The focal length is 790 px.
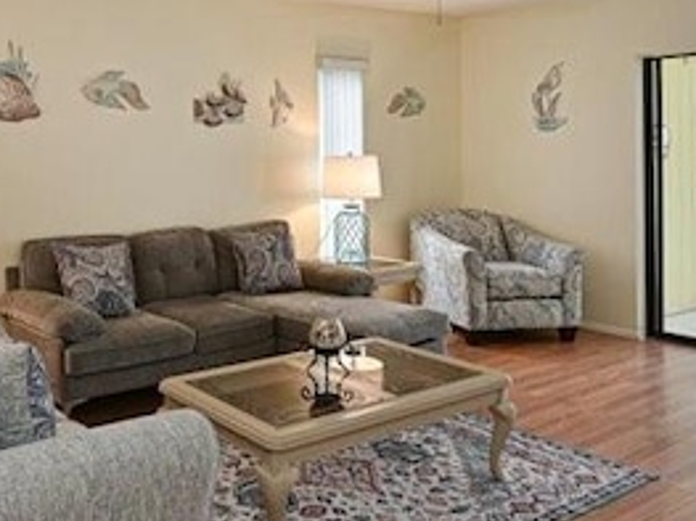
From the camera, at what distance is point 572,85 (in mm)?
6261

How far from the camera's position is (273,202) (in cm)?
566

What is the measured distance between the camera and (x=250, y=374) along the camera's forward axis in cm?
343

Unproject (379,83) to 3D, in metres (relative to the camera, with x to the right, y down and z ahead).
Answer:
(0.22, -1.42, 6.30)

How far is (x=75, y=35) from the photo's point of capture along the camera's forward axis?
14.5ft

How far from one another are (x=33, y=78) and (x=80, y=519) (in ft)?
10.5

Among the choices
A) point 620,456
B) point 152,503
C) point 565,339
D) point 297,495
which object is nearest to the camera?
point 152,503

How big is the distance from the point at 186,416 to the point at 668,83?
206 inches

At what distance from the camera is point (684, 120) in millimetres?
6578

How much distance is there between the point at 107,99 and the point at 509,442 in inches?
113

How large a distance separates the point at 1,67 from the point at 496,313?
363cm

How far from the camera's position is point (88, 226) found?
464 centimetres

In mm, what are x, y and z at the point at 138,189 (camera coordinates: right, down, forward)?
(-1337, -454, 4862)

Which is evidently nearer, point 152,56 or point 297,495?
point 297,495

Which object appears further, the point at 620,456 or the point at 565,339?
the point at 565,339

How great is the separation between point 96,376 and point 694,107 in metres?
5.09

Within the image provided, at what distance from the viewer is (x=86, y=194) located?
4602mm

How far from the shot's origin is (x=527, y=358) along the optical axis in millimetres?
5546

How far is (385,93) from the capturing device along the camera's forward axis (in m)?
6.35

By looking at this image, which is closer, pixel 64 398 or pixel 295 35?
pixel 64 398

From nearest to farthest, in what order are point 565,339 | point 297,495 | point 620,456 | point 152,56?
point 297,495 → point 620,456 → point 152,56 → point 565,339

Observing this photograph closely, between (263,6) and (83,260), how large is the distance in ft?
7.71

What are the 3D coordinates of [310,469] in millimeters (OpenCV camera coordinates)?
(-191, 858, 3520)
